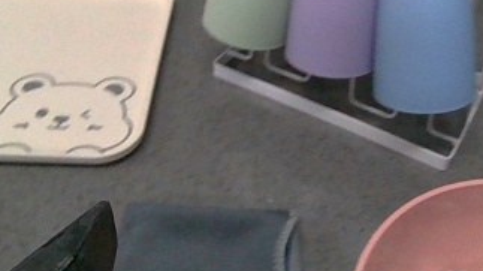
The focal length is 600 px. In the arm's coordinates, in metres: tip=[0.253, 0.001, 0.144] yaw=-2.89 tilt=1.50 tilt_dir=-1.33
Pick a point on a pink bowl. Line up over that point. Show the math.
Pink bowl: at (419, 241)
Going straight down, the gripper lands: below the image
Error right in the image: about 0.069 m
Error up in the image: about 0.153 m
Image right, in the arm's axes = (cos(yaw), sin(yaw)) = (cos(-2.89), sin(-2.89)) = (-0.969, -0.249)
Image up, in the arm's axes = (-sin(yaw), cos(yaw)) = (0.249, -0.969)
Move = error right * image right + error up * image up = 0.069 * (-0.969, -0.249) + 0.153 * (0.249, -0.969) = (-0.029, -0.165) m
Goal = tip + move = (0.253, 0.001) + (-0.029, -0.165) = (0.224, -0.164) m
Distance to move = sqrt((-0.029)^2 + (-0.165)^2) = 0.168 m
Lined up to begin with (within 0.02 m)? 0.168 >= 0.02, so no
